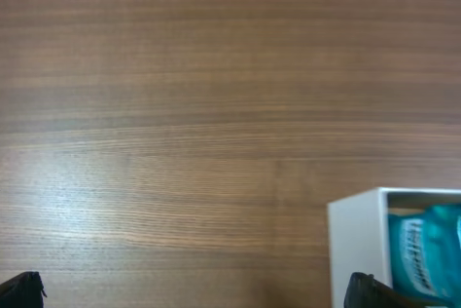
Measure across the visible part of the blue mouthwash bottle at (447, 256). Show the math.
True size ≈ 7.4 cm
Edges: (447, 205), (447, 306)
Apparent size = 306 − 205 = 101 px
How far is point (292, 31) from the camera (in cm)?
38.7
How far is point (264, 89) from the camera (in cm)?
37.1
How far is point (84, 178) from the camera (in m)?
0.352
